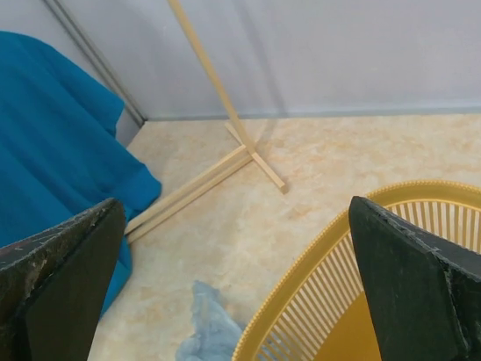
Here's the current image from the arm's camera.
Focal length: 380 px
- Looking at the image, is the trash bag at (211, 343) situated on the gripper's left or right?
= left
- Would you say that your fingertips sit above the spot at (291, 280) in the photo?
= yes
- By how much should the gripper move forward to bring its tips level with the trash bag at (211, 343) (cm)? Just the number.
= 5.5
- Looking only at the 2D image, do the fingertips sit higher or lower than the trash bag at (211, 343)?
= higher
